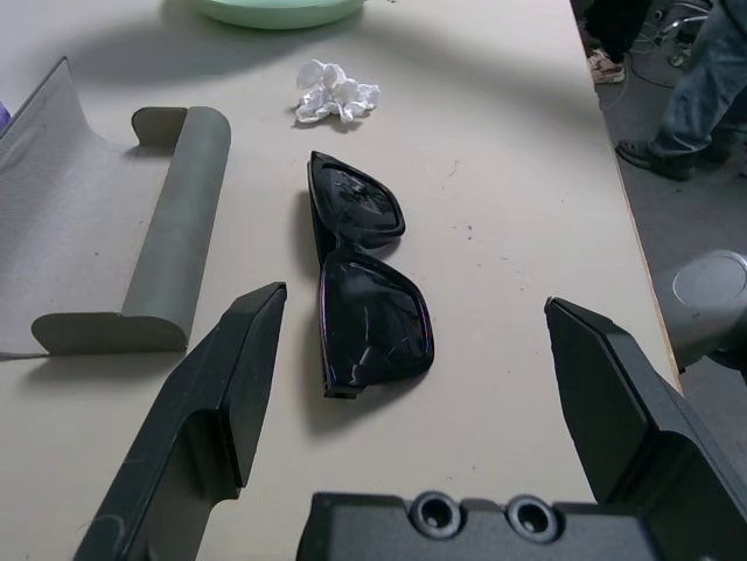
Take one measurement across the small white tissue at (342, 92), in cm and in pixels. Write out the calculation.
Actual size ≈ 5.1 cm
Edges: (308, 91), (378, 94)
Size in the image = √((378 − 308)² + (94 − 91)²) = 70 px
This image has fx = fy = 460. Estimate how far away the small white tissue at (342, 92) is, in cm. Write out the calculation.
Distance from the camera = focal length × actual size / size in the image = 460 × 5.1 / 70 = 33.5 cm
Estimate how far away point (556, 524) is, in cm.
5.6
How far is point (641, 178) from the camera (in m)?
1.515
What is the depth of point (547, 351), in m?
0.206
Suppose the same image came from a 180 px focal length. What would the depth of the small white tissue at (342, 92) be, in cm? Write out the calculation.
Distance from the camera = focal length × actual size / size in the image = 180 × 5.1 / 70 = 13.1 cm
